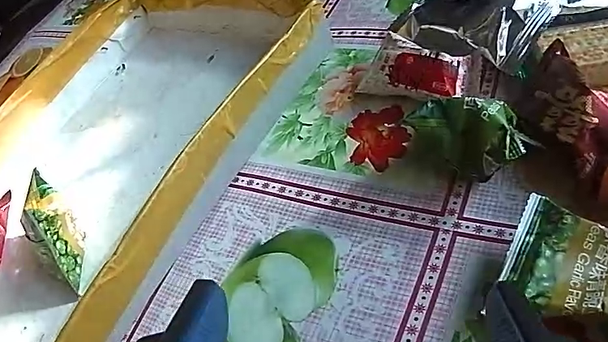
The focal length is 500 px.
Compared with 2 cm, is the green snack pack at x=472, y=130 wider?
yes
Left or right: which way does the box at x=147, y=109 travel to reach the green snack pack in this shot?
right
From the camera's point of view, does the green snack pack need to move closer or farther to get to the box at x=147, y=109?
farther
